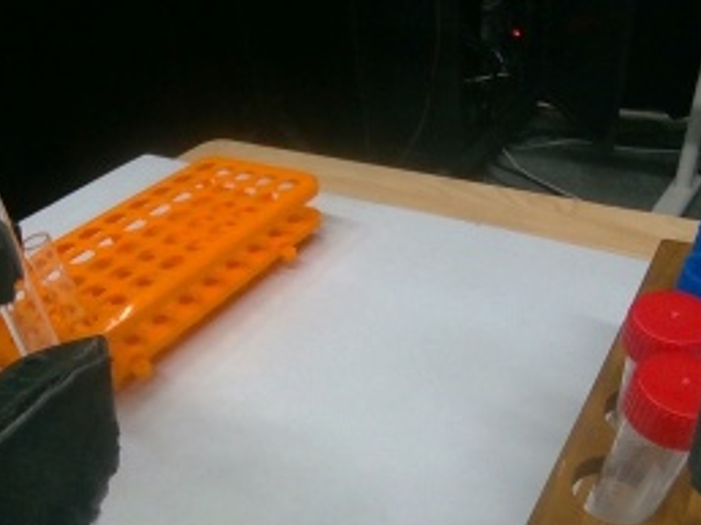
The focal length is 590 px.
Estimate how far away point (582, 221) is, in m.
0.461
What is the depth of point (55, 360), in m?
0.081
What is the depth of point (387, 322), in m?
0.368
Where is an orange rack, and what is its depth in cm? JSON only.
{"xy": [167, 254], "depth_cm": 37.7}
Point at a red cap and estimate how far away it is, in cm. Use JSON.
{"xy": [667, 382], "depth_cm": 12.9}
